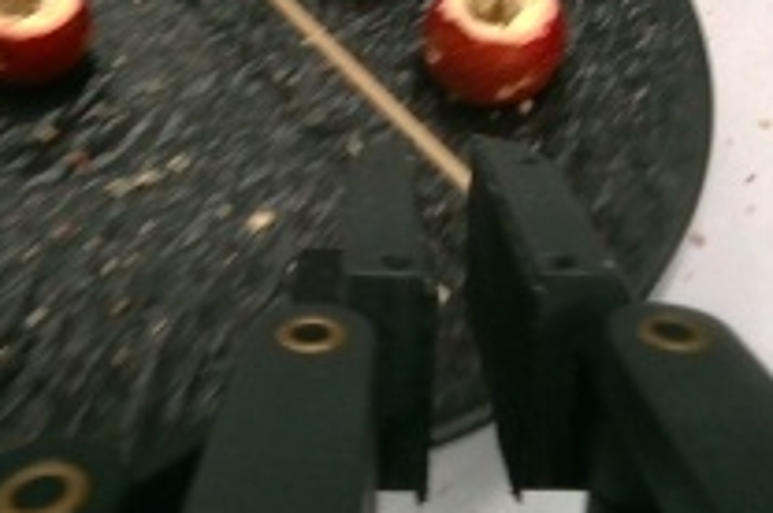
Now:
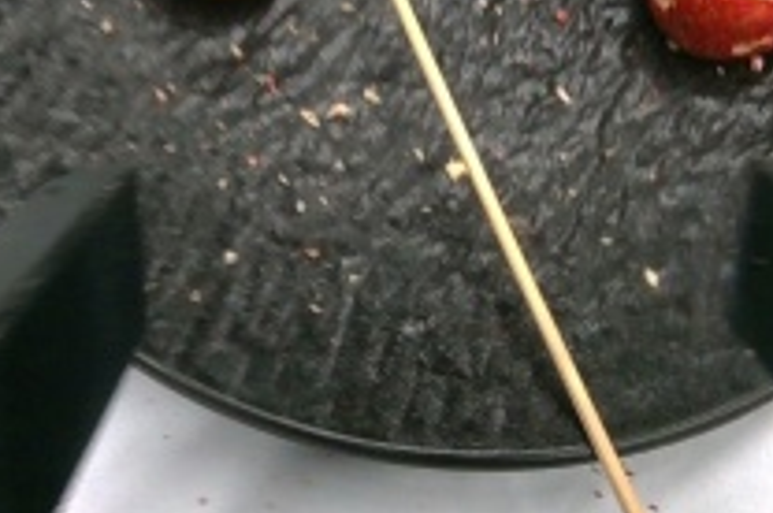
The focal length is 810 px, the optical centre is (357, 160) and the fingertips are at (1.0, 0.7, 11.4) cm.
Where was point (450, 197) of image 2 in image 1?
[253, 246]
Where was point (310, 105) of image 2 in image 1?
[117, 177]
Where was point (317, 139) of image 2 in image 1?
[123, 206]
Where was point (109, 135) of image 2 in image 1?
out of view
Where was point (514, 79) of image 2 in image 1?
[313, 138]
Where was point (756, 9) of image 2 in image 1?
[507, 54]
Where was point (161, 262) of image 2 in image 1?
out of view
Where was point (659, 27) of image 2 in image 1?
[437, 82]
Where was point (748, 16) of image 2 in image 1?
[502, 61]
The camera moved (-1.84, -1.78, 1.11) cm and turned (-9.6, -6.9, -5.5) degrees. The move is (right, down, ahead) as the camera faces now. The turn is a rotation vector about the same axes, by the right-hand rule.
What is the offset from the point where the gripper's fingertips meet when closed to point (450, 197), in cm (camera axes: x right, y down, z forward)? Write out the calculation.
Same point in image 1: (253, 246)
Lens distortion: small
Corrected for the turn = (253, 246) rotated by (9.6, 6.9, 5.5) degrees = (350, 104)
Disparity in x = 350 - 450 = -100 px
Pixels from centre = 350 - 357 = -7 px
Depth = (focal length * move right - pixels from centre * move ahead) / disparity = (810 * (-1.84) - (-7) * 1.11) / (-100) = (-1490.4 - (-7.77)) / (-100) = -1482.63 / (-100) = 14.8 cm
Right of the camera = (x - centre x) * depth / focal length = (450 - 357) * 14.8 / 810 = 1.7 cm
Down from the camera = (y - centre y) * depth / focal length = (197 - 160) * 14.8 / 810 = 0.7 cm
Offset = (right, down, depth) - fingertips = (1.7, 0.7, 14.8) - (1.0, 0.7, 11.4) = (0.7, 0.0, 3.4) cm
Between the fingers? no
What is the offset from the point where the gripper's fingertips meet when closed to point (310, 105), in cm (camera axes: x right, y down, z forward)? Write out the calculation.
Same point in image 1: (117, 177)
Lens distortion: small
Corrected for the turn = (117, 177) rotated by (9.6, 6.9, 5.5) degrees = (224, 24)
Disparity in x = 224 - 310 = -86 px
Pixels from centre = 224 - 357 = -133 px
Depth = (focal length * move right - pixels from centre * move ahead) / disparity = (810 * (-1.84) - (-133) * 1.11) / (-86) = (-1490.4 - (-147.63)) / (-86) = -1342.77 / (-86) = 15.6 cm
Right of the camera = (x - centre x) * depth / focal length = (310 - 357) * 15.6 / 810 = -0.9 cm
Down from the camera = (y - centre y) * depth / focal length = (105 - 160) * 15.6 / 810 = -1.1 cm
Offset = (right, down, depth) - fingertips = (-0.9, -1.1, 15.6) - (1.0, 0.7, 11.4) = (-1.9, -1.8, 4.2) cm
Between the fingers? no
